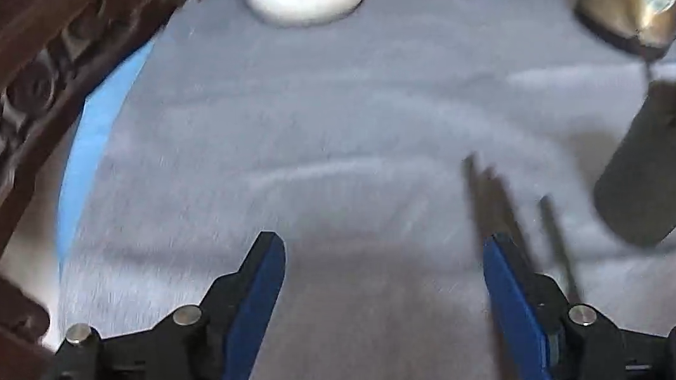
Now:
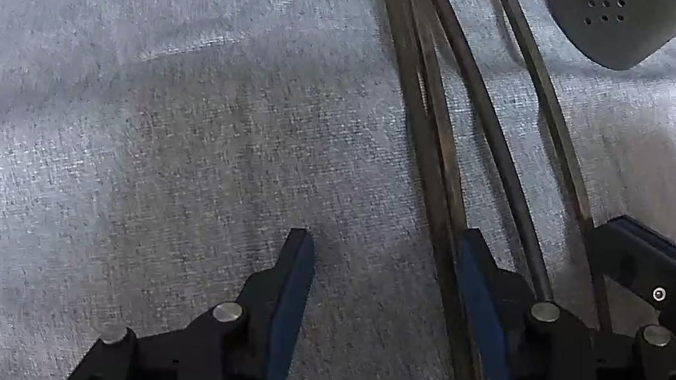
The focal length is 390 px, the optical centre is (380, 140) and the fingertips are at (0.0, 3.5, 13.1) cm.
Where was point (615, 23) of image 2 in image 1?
[643, 211]
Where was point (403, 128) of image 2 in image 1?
[486, 306]
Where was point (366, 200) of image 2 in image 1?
[458, 354]
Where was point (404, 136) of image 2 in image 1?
[487, 311]
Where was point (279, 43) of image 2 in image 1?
[410, 249]
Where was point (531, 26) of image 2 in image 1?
[579, 226]
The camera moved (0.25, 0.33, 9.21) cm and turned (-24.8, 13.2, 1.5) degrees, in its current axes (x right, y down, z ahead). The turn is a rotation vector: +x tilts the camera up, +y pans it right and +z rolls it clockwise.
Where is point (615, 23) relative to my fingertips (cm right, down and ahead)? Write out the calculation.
Match in image 1: (643, 211)
Lens distortion: too large to triangulate
Estimated depth ≈ 16.0 cm
Right of the camera ≈ 11.6 cm
Down from the camera ≈ -5.7 cm
From the fingertips = (right, down, depth) - fingertips = (11.6, -5.7, 16.0) - (0.0, 3.5, 13.1) = (11.6, -9.2, 2.9) cm
Would closing now pinch that exact spot? no
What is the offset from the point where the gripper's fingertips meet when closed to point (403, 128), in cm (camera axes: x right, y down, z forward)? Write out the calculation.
Match in image 1: (486, 306)
Lens distortion: too large to triangulate
Estimated depth ≈ 14.6 cm
Right of the camera = (x - centre x) · depth / focal length = (403 - 380) · 14.6 / 390 = 0.9 cm
Down from the camera = (y - centre y) · depth / focal length = (128 - 140) · 14.6 / 390 = -0.4 cm
From the fingertips = (right, down, depth) - fingertips = (0.9, -0.4, 14.6) - (0.0, 3.5, 13.1) = (0.9, -3.9, 1.5) cm
Would closing now pinch that exact spot? no
